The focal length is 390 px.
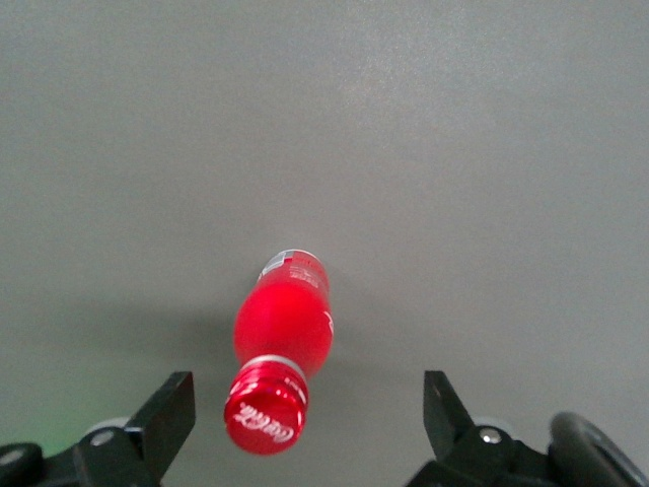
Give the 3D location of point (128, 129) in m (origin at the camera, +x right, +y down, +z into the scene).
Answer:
(-0.151, -0.086, 0.291)

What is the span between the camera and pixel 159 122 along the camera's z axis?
11.48 inches

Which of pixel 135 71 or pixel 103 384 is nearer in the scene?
pixel 135 71

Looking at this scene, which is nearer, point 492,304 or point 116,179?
point 116,179

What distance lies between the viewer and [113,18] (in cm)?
27.9

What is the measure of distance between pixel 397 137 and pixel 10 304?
12.98 inches

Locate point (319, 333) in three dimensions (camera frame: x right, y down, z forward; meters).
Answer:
(-0.004, 0.037, 0.164)

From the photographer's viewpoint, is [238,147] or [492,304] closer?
[238,147]

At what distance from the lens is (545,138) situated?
1.012 feet

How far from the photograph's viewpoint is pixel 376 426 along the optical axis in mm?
336

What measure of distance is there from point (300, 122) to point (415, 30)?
0.110 metres

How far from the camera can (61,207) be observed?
0.972 feet

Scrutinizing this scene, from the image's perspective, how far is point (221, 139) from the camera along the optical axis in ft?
0.971

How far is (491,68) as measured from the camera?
299 mm

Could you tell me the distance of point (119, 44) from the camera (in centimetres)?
28.2

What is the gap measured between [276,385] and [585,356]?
13.09 inches

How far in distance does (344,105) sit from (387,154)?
0.051 m
